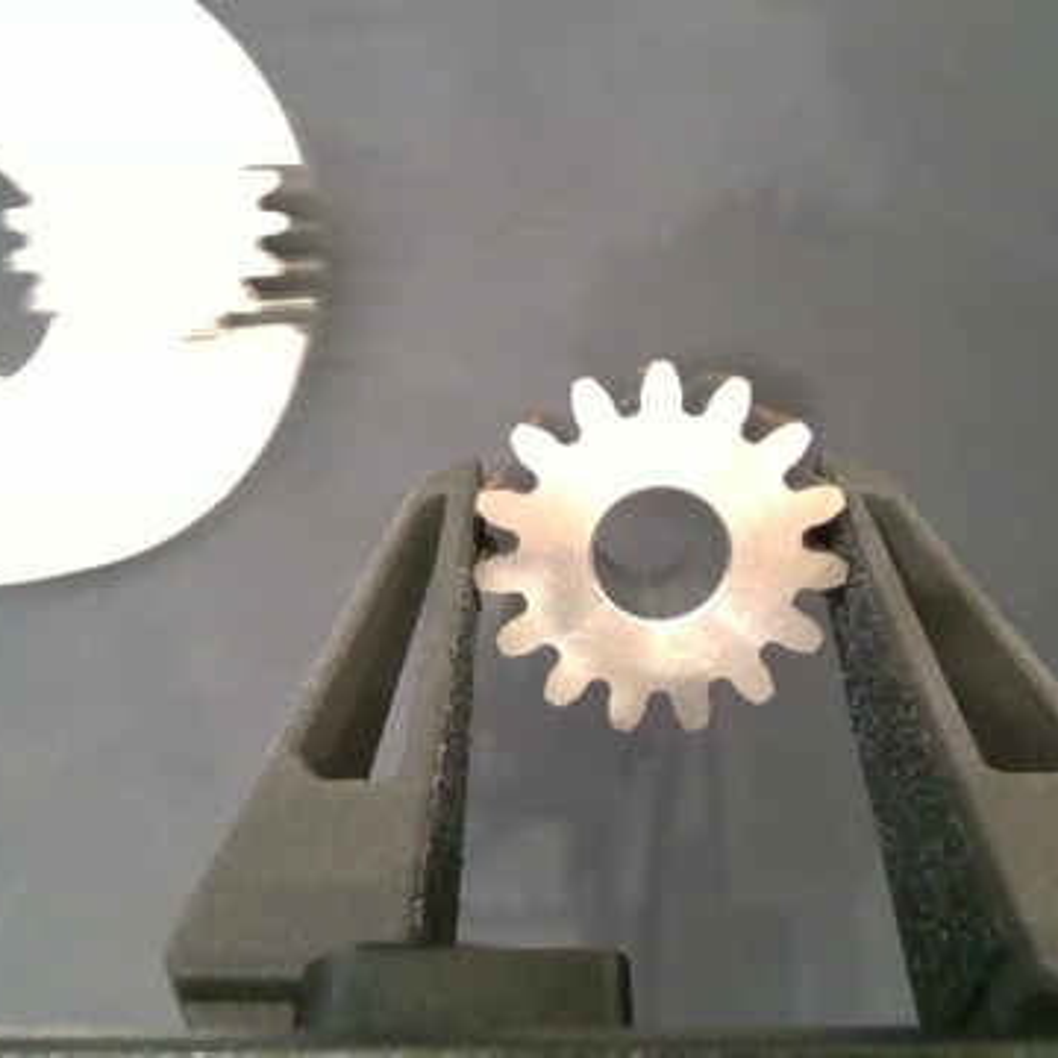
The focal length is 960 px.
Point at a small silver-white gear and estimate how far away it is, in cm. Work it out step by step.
Pixel: (650, 451)
Edges: (661, 362), (661, 692)
Size in pixels = 692 − 362 = 330 px
Actual size ≈ 3.9 cm
Distance from the camera = focal length × actual size ÷ size in pixels = 960 × 3.9 ÷ 330 = 11.3 cm
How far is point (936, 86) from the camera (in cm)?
18.9
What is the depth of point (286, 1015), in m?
0.064
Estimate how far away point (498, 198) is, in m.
0.202
